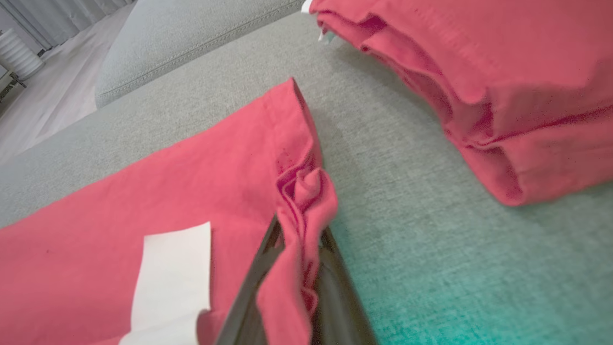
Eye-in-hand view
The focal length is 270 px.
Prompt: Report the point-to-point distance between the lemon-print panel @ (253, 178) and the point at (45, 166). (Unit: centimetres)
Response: I don't see the lemon-print panel anywhere in the frame.

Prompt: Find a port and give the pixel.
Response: I can't spot any port.

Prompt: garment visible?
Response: yes

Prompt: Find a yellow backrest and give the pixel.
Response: This image doesn't seem to have a yellow backrest in it.

